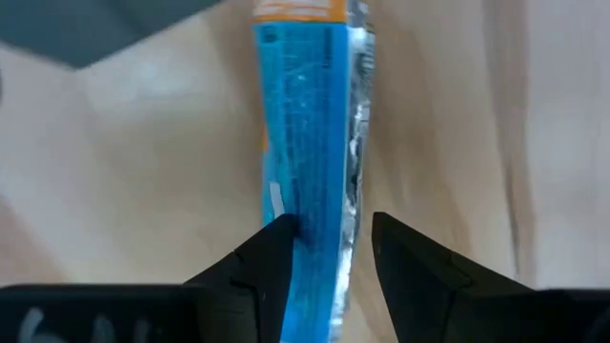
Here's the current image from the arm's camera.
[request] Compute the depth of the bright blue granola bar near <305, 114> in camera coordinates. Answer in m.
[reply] 0.096 m from the camera.
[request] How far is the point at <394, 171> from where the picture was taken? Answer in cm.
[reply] Somewhere near 13.2 cm.
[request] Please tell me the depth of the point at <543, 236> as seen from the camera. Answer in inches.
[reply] 6.1 in, roughly.
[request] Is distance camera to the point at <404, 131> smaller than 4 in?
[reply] No
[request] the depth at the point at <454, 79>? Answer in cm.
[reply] Close to 12.1 cm.
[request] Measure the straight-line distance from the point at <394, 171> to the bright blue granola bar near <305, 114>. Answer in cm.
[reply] It's about 5.5 cm.
